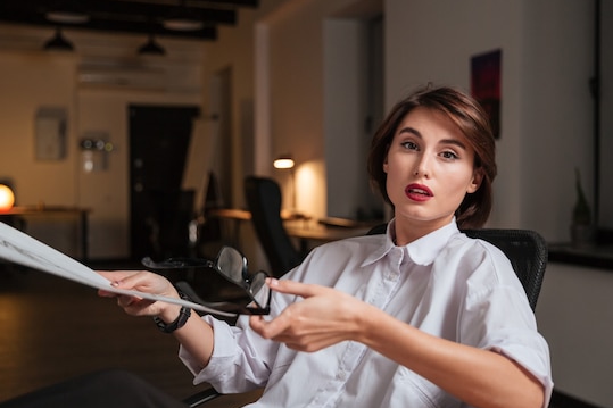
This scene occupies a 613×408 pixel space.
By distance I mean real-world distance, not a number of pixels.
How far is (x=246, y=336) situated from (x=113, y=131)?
390 inches

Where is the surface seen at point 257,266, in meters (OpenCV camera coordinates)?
(-0.50, 0.64, 7.73)

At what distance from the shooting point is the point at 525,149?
3929mm

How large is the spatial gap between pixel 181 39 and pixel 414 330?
9725 mm

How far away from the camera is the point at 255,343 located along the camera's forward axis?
1614 millimetres

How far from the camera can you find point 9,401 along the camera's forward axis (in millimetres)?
989

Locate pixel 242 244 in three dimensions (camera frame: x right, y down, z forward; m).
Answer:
(-0.68, 0.44, 8.14)

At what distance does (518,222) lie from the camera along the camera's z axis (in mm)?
3924

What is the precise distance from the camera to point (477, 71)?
4246 millimetres

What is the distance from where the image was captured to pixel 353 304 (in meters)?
1.05

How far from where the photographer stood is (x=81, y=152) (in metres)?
10.9

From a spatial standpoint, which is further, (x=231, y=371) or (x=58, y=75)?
(x=58, y=75)

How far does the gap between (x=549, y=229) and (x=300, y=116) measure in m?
3.55

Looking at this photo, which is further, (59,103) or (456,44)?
(59,103)

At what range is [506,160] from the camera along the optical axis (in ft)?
13.2

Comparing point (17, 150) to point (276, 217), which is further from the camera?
point (17, 150)

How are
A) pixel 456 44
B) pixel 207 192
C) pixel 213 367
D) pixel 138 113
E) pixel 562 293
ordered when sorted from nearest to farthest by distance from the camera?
pixel 213 367 < pixel 562 293 < pixel 456 44 < pixel 207 192 < pixel 138 113

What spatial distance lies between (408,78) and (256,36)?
3.48 metres

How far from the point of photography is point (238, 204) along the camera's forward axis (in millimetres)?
9407

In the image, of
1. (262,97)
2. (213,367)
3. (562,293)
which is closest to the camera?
(213,367)

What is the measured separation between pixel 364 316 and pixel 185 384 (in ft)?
10.7

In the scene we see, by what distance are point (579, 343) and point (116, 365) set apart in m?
2.70

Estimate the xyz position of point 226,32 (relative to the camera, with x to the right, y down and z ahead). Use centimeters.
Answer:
(-100, -216, 960)
